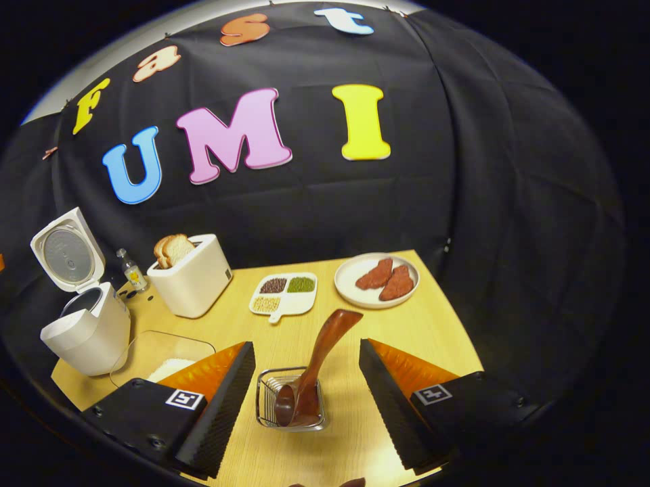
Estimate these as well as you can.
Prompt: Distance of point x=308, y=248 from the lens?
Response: 747 mm

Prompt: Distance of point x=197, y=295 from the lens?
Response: 448 mm

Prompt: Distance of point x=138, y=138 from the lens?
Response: 484 mm

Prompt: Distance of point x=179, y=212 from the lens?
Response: 645 mm

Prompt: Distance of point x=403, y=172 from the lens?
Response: 649 mm

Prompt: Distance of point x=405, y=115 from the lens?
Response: 555 mm

